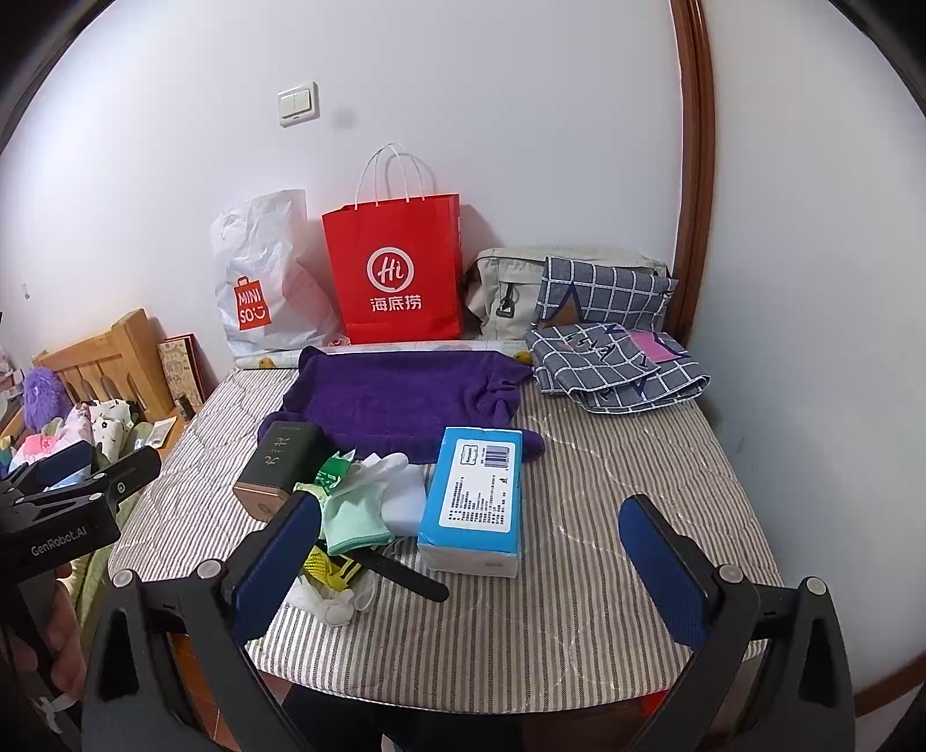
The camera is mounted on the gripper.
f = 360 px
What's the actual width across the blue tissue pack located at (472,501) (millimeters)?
Approximately 89 mm.

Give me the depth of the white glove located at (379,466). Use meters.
Approximately 0.343 m.

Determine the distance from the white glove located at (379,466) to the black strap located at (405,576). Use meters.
Approximately 0.115 m.

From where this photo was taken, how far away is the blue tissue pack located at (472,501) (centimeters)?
Approximately 32.6 cm.

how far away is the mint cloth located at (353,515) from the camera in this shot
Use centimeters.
Approximately 31.2 cm.

